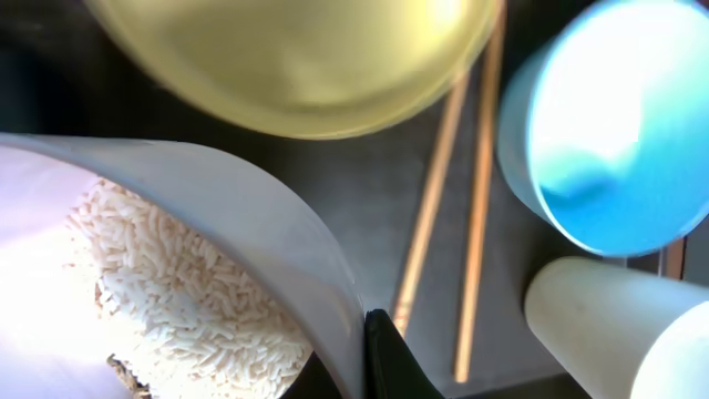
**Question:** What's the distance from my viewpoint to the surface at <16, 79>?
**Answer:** 155 mm

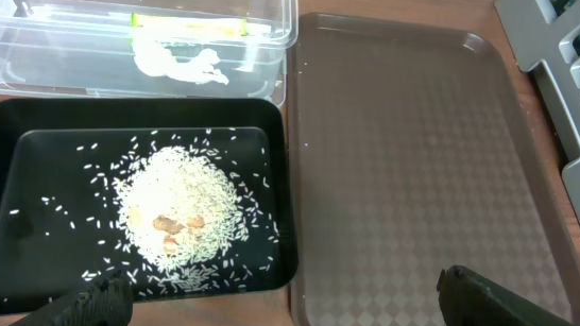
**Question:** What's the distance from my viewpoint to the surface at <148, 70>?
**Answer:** 346 mm

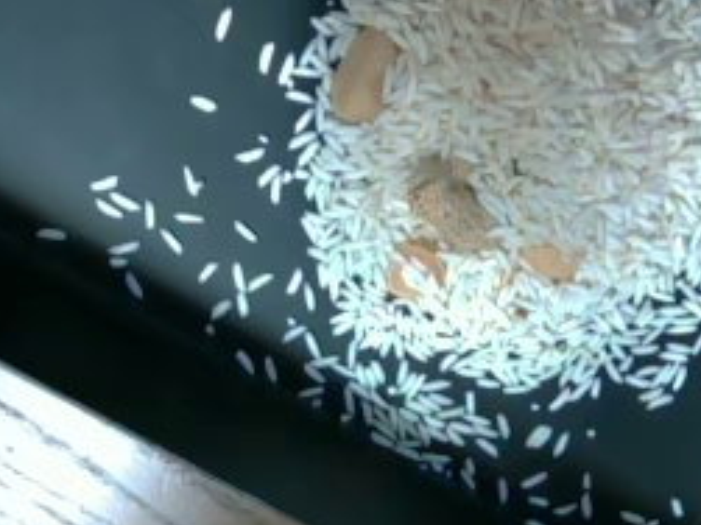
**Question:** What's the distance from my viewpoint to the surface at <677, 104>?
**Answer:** 202 mm

